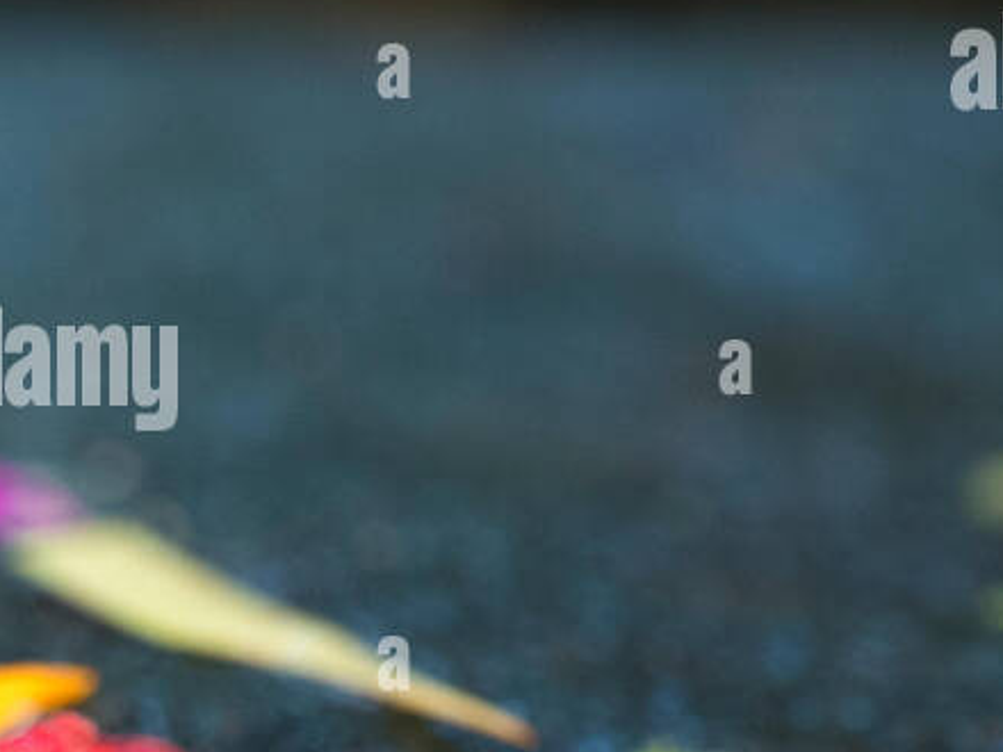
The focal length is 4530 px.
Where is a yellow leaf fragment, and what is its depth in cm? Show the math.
Pixel: (229, 620)
Edge pixels: (21, 538), (536, 739)
Size in the image = √((536 − 21)² + (739 − 538)²) = 553 px
Real size ≈ 4.6 cm
Distance = focal length × real size / size in the image = 4530 × 4.6 / 553 = 37.7 cm
